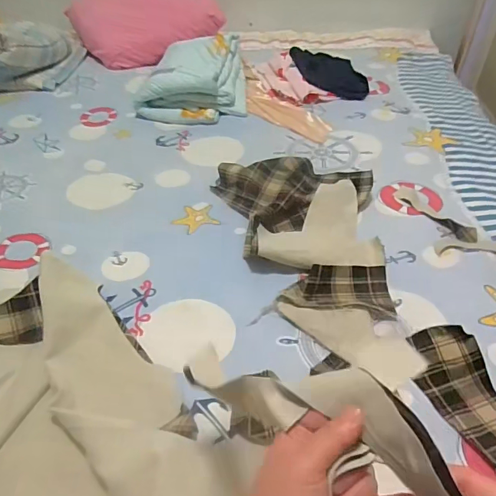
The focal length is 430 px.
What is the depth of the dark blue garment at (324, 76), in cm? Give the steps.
Edges: (289, 55), (369, 90)
True size ≈ 29.1 cm
Apparent size = sqrt((369 - 289)^2 + (90 - 55)^2) = 87 px
Depth = focal length * true size / apparent size = 430 * 29.1 / 87 = 143.8 cm
